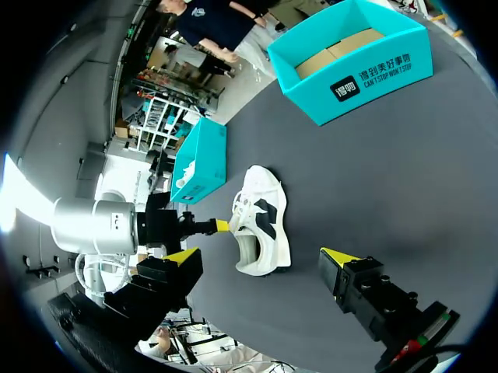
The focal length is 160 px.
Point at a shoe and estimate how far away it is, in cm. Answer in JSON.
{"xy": [258, 209], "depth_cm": 37.2}
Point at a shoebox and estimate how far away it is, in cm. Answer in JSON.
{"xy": [205, 145], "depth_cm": 62.0}
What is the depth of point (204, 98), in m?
2.926
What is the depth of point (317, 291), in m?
0.296
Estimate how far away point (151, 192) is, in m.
3.667
